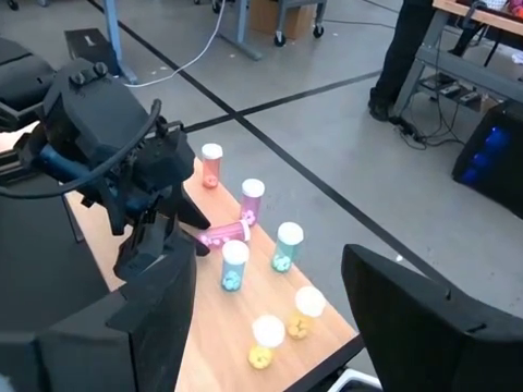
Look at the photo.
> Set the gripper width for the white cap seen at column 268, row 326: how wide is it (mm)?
27 mm
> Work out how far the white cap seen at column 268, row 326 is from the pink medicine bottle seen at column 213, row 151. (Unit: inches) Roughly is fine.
10 in
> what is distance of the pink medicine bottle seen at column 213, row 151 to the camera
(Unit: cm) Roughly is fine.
47 cm
